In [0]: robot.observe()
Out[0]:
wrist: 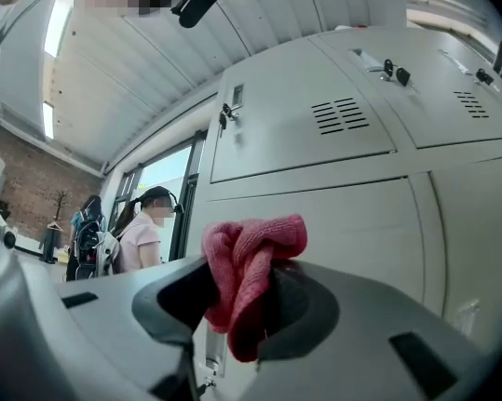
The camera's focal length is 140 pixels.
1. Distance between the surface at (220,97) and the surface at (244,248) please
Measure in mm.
375mm
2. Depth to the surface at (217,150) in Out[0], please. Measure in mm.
239mm
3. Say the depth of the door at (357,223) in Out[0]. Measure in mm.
123mm
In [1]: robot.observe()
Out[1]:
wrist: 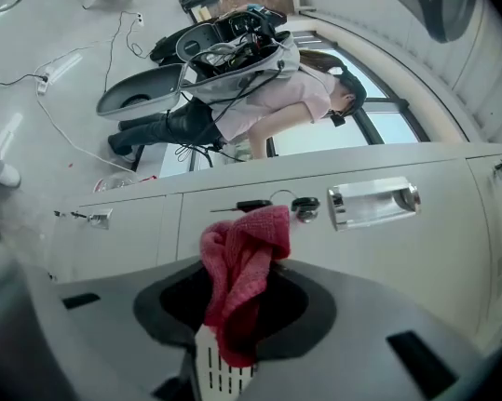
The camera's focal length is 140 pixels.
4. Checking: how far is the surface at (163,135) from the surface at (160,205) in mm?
610mm
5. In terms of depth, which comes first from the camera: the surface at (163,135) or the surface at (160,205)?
the surface at (160,205)
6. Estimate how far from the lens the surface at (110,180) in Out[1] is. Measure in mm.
630mm
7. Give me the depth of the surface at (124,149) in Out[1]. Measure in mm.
729mm
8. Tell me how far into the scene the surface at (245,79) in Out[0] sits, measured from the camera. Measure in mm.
286mm
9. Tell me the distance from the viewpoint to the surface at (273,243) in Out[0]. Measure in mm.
87mm
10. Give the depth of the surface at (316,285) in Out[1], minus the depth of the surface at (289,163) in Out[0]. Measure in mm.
-113mm
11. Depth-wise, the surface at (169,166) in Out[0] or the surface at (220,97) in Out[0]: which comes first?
the surface at (220,97) in Out[0]
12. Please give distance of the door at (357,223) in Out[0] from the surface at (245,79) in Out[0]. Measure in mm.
385mm
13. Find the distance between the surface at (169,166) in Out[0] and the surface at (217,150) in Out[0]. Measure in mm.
1983mm
